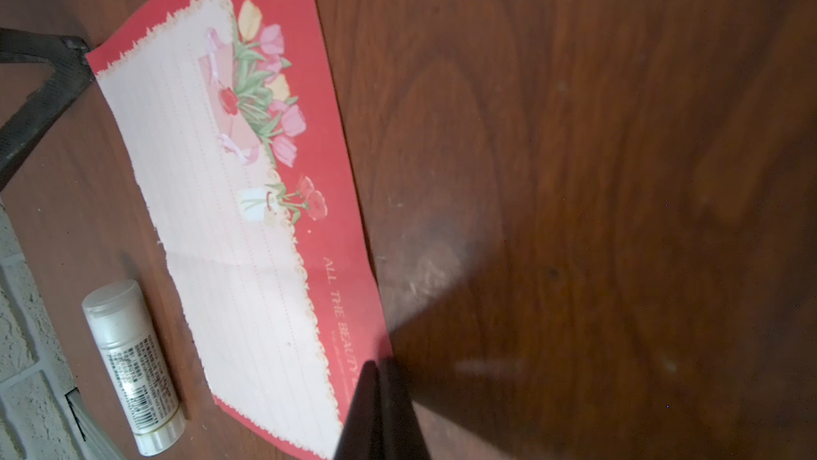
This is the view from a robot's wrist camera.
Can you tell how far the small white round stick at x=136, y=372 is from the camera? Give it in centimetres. 18.4 centimetres
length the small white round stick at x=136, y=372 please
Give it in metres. 0.100 metres
